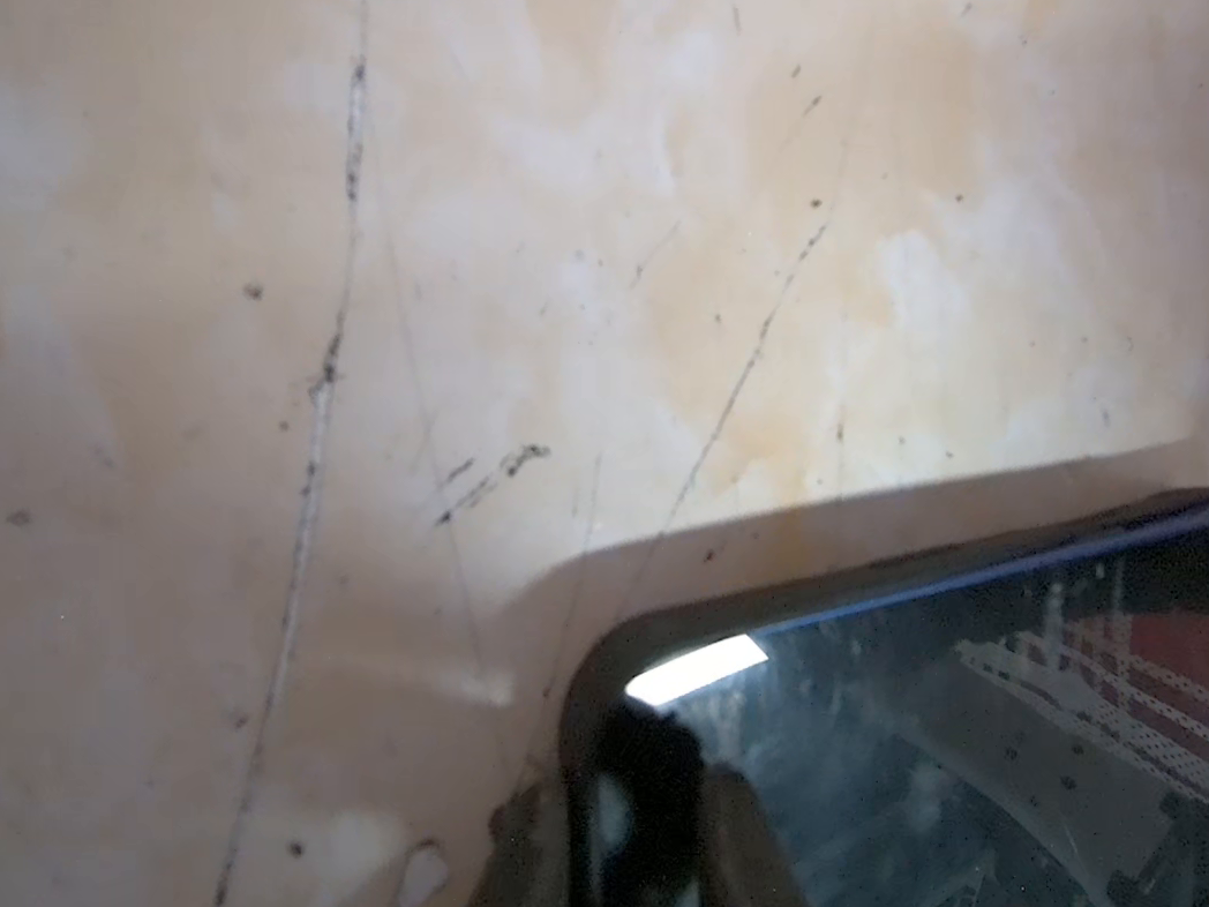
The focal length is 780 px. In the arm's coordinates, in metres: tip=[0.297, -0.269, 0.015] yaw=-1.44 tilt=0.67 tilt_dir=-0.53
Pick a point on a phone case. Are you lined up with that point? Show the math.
Phone case: at (588, 690)
Where the gripper would land if lowered straight down: (625, 831)
Offset right in the image ≈ -0.003 m
Offset up in the image ≈ 0.016 m
Image right, in the arm's axes = (cos(yaw), sin(yaw)) = (cos(-1.44), sin(-1.44)) = (0.130, -0.991)
Image up, in the arm's axes = (-sin(yaw), cos(yaw)) = (0.991, 0.130)
Move = offset right × image right + offset up × image up = -0.003 × (0.130, -0.991) + 0.016 × (0.991, 0.130) = (0.015, 0.005) m
Target = tip + move = (0.297, -0.269) + (0.015, 0.005) = (0.312, -0.264) m
Length of the move = √(0.015² + 0.005²) = 0.016 m
Lined up (within 0.02 m)? 0.016 < 0.02, so yes
